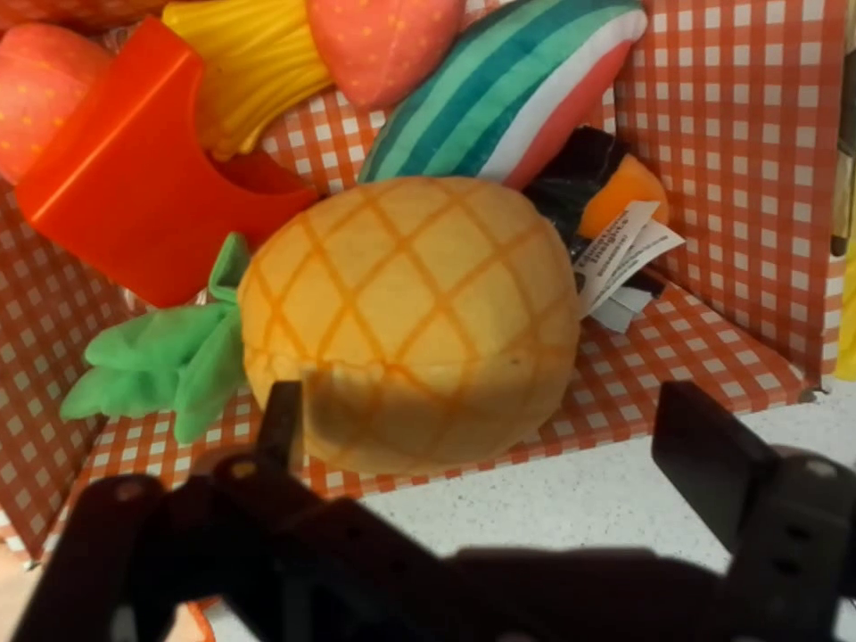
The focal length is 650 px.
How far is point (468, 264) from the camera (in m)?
0.153
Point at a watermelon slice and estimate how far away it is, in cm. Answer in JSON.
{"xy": [487, 98], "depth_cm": 19.2}
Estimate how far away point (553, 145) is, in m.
0.202
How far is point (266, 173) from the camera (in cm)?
23.0
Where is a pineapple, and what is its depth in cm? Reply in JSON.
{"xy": [407, 303], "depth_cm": 15.3}
